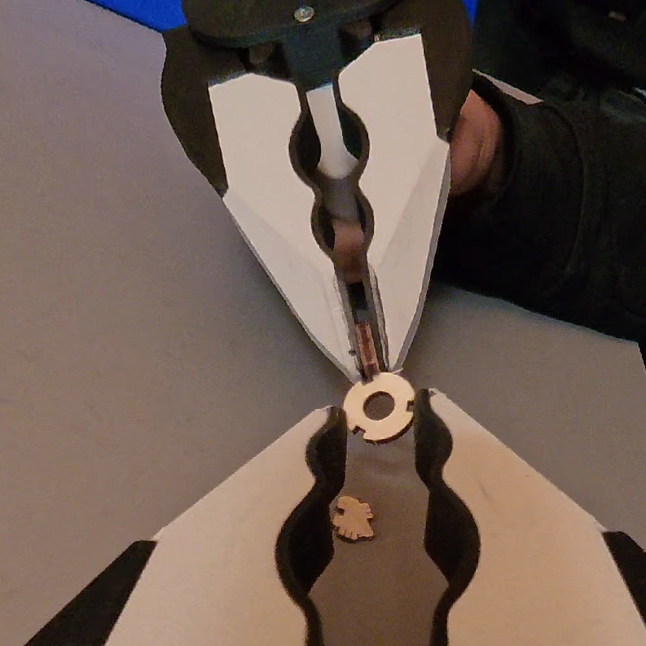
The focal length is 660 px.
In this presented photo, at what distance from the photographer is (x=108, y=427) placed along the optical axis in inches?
8.44

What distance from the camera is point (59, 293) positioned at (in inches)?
10.14

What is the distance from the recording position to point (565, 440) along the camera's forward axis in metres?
0.277

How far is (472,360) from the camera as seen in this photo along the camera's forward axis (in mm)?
303

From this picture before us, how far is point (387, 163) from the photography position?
0.600 ft

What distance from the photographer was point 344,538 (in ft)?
0.663

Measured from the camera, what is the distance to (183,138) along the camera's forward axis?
8.06 inches
